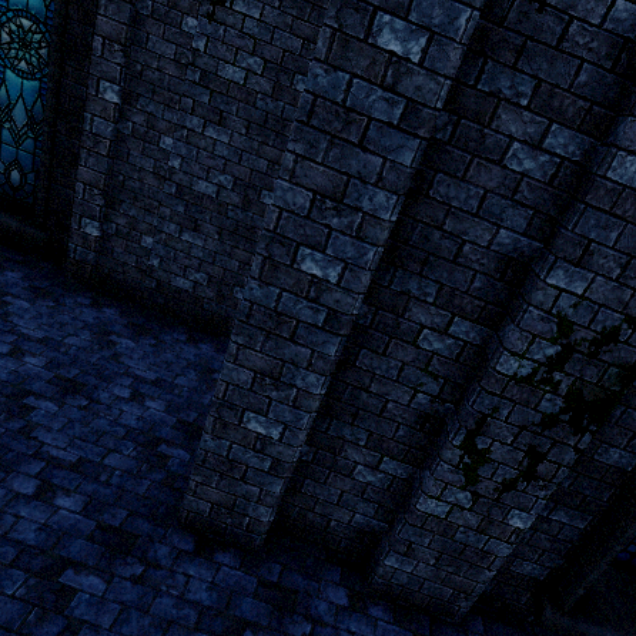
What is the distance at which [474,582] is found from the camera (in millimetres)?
4179

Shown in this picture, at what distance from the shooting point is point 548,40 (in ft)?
8.59

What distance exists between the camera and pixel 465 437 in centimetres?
356

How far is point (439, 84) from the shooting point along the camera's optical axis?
2.59 m

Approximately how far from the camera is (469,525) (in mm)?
3916

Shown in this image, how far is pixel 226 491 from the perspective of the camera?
4.24m

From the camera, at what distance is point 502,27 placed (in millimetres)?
2641

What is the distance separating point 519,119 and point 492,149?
0.24 meters

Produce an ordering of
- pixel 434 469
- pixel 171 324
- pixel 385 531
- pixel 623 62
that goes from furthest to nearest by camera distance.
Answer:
1. pixel 171 324
2. pixel 385 531
3. pixel 434 469
4. pixel 623 62

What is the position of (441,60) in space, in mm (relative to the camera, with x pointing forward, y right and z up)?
(2538, 727, 1505)

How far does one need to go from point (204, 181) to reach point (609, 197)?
17.2ft

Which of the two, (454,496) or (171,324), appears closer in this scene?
(454,496)

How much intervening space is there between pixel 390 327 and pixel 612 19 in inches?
97.5

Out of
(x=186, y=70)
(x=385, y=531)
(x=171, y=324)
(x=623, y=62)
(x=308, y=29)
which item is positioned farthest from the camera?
(x=171, y=324)

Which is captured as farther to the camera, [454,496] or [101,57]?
[101,57]

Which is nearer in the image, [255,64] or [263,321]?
[263,321]

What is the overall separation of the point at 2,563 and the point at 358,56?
14.8 ft

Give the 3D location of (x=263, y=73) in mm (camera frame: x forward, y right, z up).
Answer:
(5771, -676, 3123)

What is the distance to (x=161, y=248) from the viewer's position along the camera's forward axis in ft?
23.1

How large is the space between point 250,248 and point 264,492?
3695 millimetres

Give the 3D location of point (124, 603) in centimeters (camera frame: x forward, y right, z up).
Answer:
(384, -148, -222)

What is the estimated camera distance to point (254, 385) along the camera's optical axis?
372 centimetres

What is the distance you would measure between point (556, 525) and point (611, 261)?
8.67ft
